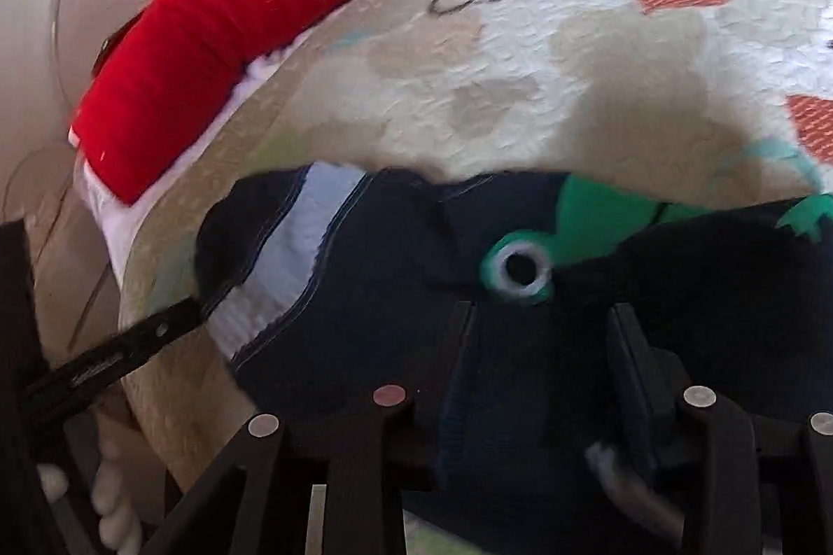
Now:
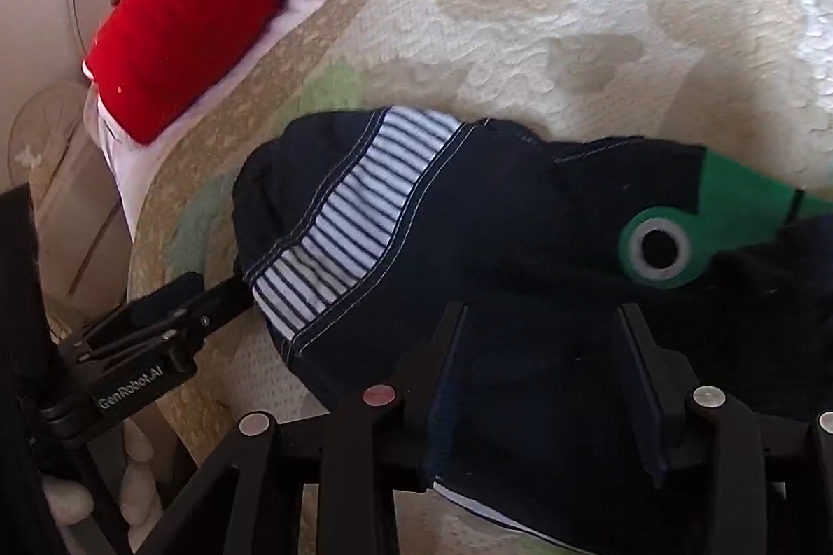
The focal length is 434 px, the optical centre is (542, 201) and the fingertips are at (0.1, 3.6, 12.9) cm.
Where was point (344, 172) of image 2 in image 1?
[275, 222]
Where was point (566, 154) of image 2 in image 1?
[448, 193]
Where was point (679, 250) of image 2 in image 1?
[538, 268]
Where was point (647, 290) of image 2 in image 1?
[517, 307]
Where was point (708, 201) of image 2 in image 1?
[566, 221]
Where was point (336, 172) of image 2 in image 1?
[269, 222]
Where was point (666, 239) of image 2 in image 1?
[525, 260]
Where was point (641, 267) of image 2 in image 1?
[507, 287]
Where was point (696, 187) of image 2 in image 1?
[555, 209]
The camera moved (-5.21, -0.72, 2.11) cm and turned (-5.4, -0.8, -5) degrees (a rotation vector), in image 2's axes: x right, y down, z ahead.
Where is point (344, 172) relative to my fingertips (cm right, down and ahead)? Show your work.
In image 1: (275, 222)
Lens distortion: too large to triangulate
Estimated depth ≈ 19.0 cm
Right of the camera ≈ -9.4 cm
Down from the camera ≈ -1.4 cm
Offset = (right, down, depth) - fingertips = (-9.4, -1.4, 19.0) - (0.1, 3.6, 12.9) = (-9.5, -5.0, 6.1) cm
Between the fingers? no
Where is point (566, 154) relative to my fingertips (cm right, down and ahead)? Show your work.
In image 1: (448, 193)
Lens distortion: small
Without the rotation = (448, 193) rotated by (5.4, 0.8, 5) degrees = (457, 144)
Shift in x = 457 - 566 = -109 px
Pixels from centre = 457 - 542 = -85 px
Depth = (focal length · move right - pixels from centre · move ahead) / shift = (434 · (-5.21) - (-85) · 2.11) / (-109) = (-2261.14 - (-179.35)) / (-109) = -2081.79 / (-109) = 19.1 cm
Right of the camera = (x - centre x) · depth / focal length = (566 - 542) · 19.1 / 434 = 1.1 cm
Down from the camera = (y - centre y) · depth / focal length = (154 - 201) · 19.1 / 434 = -2.1 cm
Offset = (right, down, depth) - fingertips = (1.1, -2.1, 19.1) - (0.1, 3.6, 12.9) = (1.0, -5.7, 6.2) cm
Between the fingers? no
